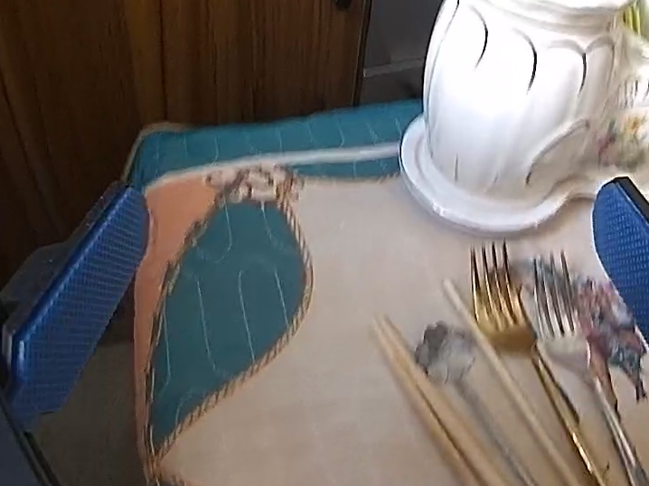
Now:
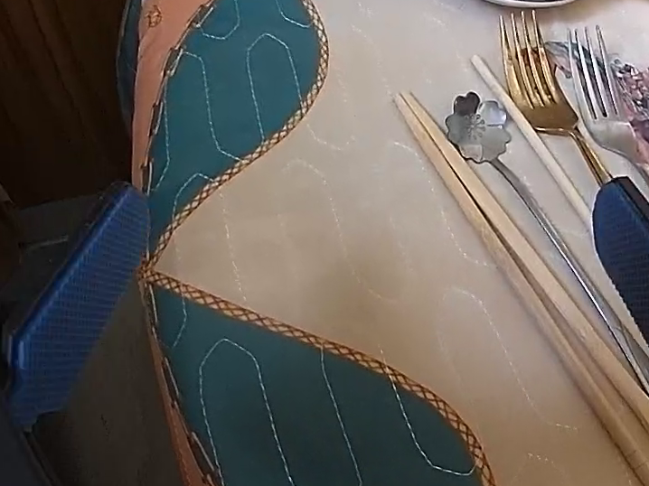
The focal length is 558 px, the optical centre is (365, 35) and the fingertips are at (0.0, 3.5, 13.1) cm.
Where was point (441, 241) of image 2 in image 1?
[405, 450]
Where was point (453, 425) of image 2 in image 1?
out of view
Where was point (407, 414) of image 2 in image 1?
out of view
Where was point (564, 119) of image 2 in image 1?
[524, 341]
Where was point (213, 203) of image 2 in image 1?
[210, 417]
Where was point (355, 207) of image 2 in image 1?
[332, 420]
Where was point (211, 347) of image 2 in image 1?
out of view
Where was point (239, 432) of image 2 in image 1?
out of view
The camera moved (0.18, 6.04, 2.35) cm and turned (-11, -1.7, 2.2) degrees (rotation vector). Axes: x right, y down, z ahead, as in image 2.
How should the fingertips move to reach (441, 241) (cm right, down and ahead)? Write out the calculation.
Match in image 1: (405, 450)
Lens distortion: too large to triangulate
Depth ≈ 18.6 cm
Right of the camera ≈ 2.7 cm
Down from the camera ≈ 7.3 cm
Offset = (right, down, depth) - fingertips = (2.7, 7.3, 18.6) - (0.0, 3.5, 13.1) = (2.7, 3.8, 5.5) cm
If I closed now, would that point be between the fingertips? no
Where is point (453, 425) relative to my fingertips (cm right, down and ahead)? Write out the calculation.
Match in image 1: out of view, so can't triangulate
Depth ≈ 13.6 cm
Right of the camera ≈ 2.7 cm
Down from the camera ≈ 11.7 cm
Offset = (right, down, depth) - fingertips = (2.7, 11.7, 13.6) - (0.0, 3.5, 13.1) = (2.7, 8.2, 0.5) cm
If I closed now, would that point be between the fingertips? no
